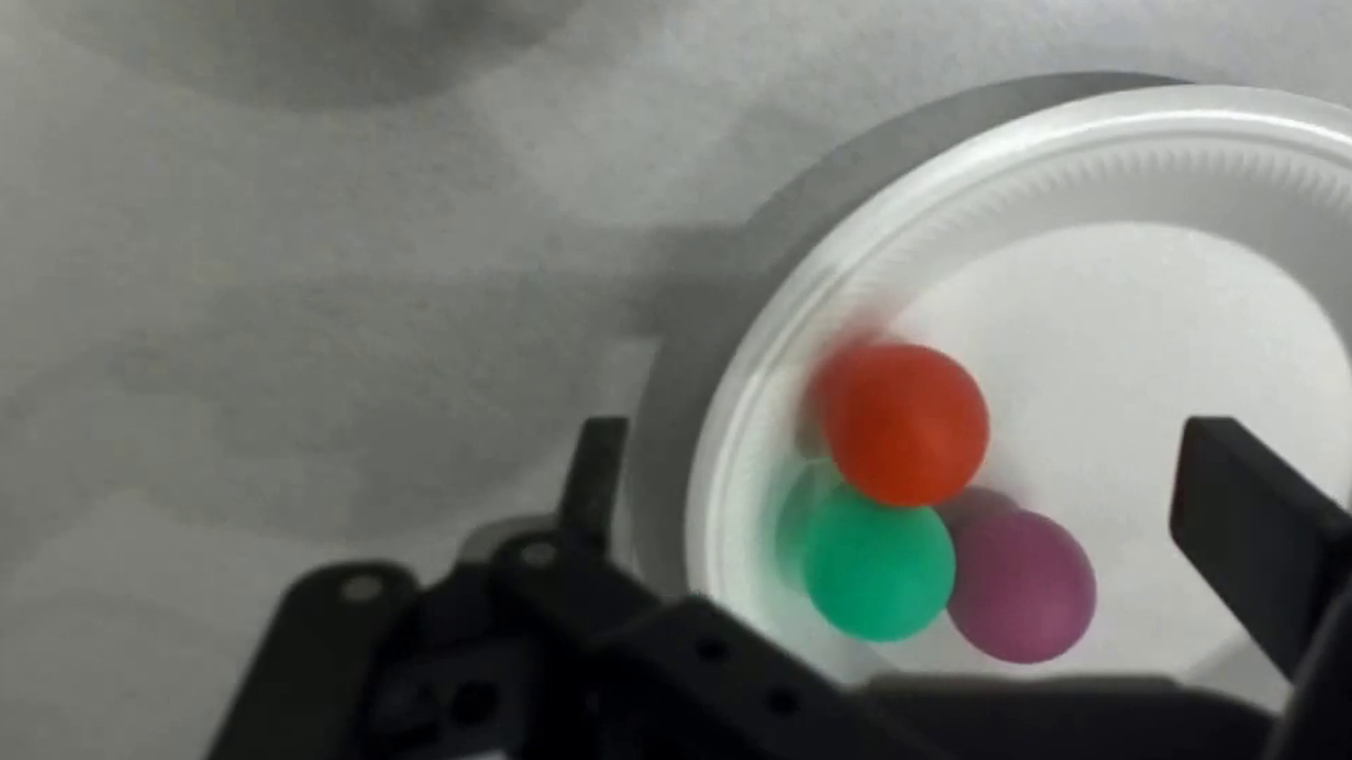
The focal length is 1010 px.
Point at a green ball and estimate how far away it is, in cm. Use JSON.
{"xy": [877, 566], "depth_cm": 24.7}
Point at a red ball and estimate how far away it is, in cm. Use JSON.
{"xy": [908, 425], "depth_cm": 22.8}
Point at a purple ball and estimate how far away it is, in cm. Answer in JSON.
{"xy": [1023, 586], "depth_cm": 25.1}
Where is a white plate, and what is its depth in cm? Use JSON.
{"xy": [1139, 346], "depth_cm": 26.6}
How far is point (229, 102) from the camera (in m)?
0.23
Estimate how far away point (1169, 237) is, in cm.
25.2
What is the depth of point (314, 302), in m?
0.25
